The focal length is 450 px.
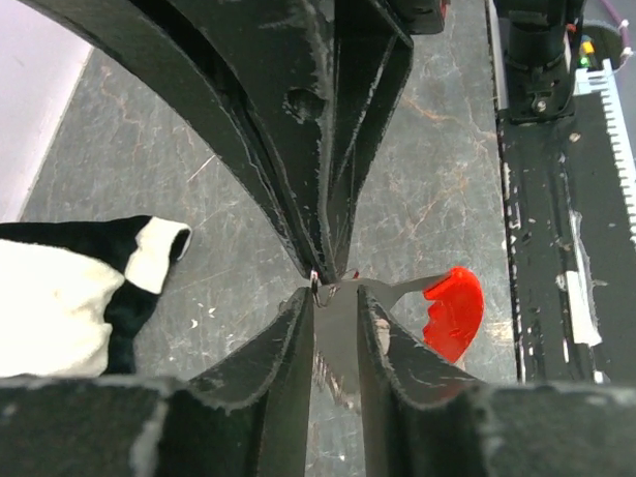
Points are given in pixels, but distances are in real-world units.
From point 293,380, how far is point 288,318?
0.038 metres

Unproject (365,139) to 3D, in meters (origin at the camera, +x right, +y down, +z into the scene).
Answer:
(0.015, -0.032, 0.143)

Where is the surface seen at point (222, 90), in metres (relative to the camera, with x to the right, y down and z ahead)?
(-0.019, -0.030, 0.093)

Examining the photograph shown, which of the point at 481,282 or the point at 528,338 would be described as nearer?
the point at 528,338

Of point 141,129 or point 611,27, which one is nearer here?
point 611,27

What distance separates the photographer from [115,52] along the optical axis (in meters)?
0.084

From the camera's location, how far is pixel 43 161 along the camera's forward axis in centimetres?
75.3

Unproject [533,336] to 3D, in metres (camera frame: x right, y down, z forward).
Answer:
(0.201, 0.092, 0.407)

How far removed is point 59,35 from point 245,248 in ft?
1.986

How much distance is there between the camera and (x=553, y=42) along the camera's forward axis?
48.4 centimetres

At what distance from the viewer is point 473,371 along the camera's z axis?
411 millimetres

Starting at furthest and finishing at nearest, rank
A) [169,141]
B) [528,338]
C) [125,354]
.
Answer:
[169,141] → [125,354] → [528,338]

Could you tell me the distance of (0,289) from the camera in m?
0.434

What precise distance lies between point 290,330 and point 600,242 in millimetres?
424

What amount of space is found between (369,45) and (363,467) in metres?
0.390

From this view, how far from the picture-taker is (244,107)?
0.095 meters

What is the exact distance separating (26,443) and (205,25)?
0.205ft

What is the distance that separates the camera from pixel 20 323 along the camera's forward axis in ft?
1.403

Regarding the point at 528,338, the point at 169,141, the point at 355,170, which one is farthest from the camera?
the point at 169,141

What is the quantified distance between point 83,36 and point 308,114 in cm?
4.3

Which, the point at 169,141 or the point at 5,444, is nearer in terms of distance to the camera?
the point at 5,444

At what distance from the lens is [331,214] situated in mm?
130

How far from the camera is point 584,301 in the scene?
1.324ft
